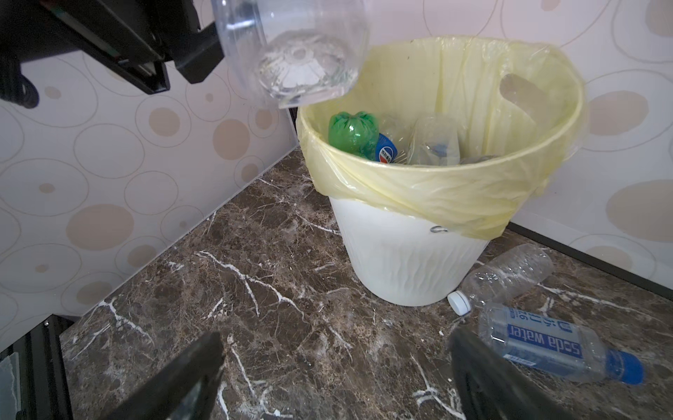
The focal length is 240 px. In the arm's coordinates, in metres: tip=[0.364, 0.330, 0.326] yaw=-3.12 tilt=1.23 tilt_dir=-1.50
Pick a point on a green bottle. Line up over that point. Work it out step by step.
Green bottle: at (353, 130)
Spot straight below the gripper: (370, 414)
Offset right in the image: about 0.019 m (measured parallel to the ground, though from here the point appears left of the landing spot)
Offset up in the image: about 0.224 m
Image right, in the arm's axes = (cos(yaw), sin(yaw)) = (cos(-3.12), sin(-3.12)) = (-1.000, -0.022)
Image up, in the arm's axes = (-sin(yaw), cos(yaw)) = (0.022, -1.000)
Move = offset right * image right + offset up * image up = 0.019 * (-1.000, -0.022) + 0.224 * (0.022, -1.000) = (-0.014, -0.224) m
Goal = tip + move = (0.364, 0.330) + (-0.014, -0.224) = (0.350, 0.106) m
Length of the move = sqrt((-0.014)^2 + (-0.224)^2) = 0.224 m
Lined up before moving (within 0.02 m)? 0.224 >= 0.02, so no
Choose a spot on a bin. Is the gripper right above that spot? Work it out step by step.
Bin: at (419, 217)
Spot straight below the gripper: (370, 414)
Offset right in the image: about 0.065 m
Offset up in the image: about 0.102 m
Image right, in the arm's axes = (cos(yaw), sin(yaw)) = (cos(-3.12), sin(-3.12)) = (-1.000, -0.022)
Image up, in the arm's axes = (-sin(yaw), cos(yaw)) = (0.022, -1.000)
Move = offset right * image right + offset up * image up = 0.065 * (-1.000, -0.022) + 0.102 * (0.022, -1.000) = (-0.063, -0.103) m
Goal = tip + move = (0.364, 0.330) + (-0.063, -0.103) = (0.301, 0.227) m
Length of the move = sqrt((-0.063)^2 + (-0.103)^2) = 0.121 m
Lined up (within 0.02 m)? 0.121 >= 0.02, so no
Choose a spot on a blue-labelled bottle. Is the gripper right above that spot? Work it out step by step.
Blue-labelled bottle: at (550, 344)
Spot straight below the gripper: (370, 414)
Offset right in the image: about 0.229 m
Offset up in the image: about 0.052 m
Image right, in the arm's axes = (cos(yaw), sin(yaw)) = (cos(-3.12), sin(-3.12)) = (-1.000, -0.022)
Image up, in the arm's axes = (-sin(yaw), cos(yaw)) = (0.022, -1.000)
Move = offset right * image right + offset up * image up = 0.229 * (-1.000, -0.022) + 0.052 * (0.022, -1.000) = (-0.228, -0.057) m
Goal = tip + move = (0.364, 0.330) + (-0.228, -0.057) = (0.136, 0.273) m
Length of the move = sqrt((-0.228)^2 + (-0.057)^2) = 0.235 m
Lined up (within 0.02 m)? 0.235 >= 0.02, so no
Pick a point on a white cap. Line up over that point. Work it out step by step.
White cap: at (456, 298)
Spot straight below the gripper: (370, 414)
Offset right in the image: about 0.148 m
Offset up in the image: about 0.124 m
Image right, in the arm's axes = (cos(yaw), sin(yaw)) = (cos(-3.12), sin(-3.12)) = (-1.000, -0.022)
Image up, in the arm's axes = (-sin(yaw), cos(yaw)) = (0.022, -1.000)
Move = offset right * image right + offset up * image up = 0.148 * (-1.000, -0.022) + 0.124 * (0.022, -1.000) = (-0.145, -0.127) m
Goal = tip + move = (0.364, 0.330) + (-0.145, -0.127) = (0.219, 0.203) m
Length of the move = sqrt((-0.145)^2 + (-0.127)^2) = 0.193 m
Lined up before moving (within 0.02 m)? 0.193 >= 0.02, so no
